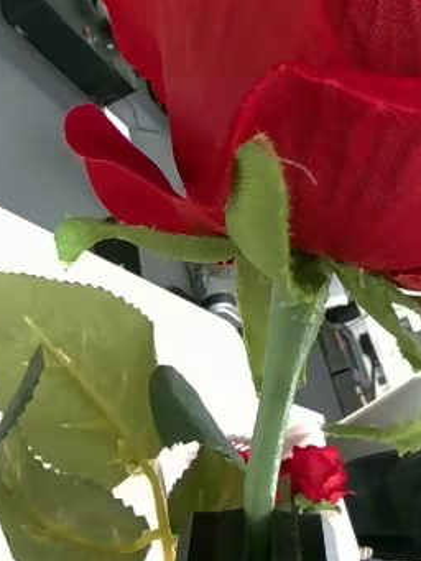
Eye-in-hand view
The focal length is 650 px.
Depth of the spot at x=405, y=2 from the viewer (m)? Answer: Depth: 0.072m.
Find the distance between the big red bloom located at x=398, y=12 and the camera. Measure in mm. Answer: It's 72mm away.
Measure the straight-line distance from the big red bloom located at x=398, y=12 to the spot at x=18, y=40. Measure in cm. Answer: Best guess: 268.6cm.
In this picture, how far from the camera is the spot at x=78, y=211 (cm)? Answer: I'd say 239.7cm.
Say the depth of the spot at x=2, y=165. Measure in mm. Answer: Looks like 2082mm.
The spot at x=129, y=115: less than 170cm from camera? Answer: No
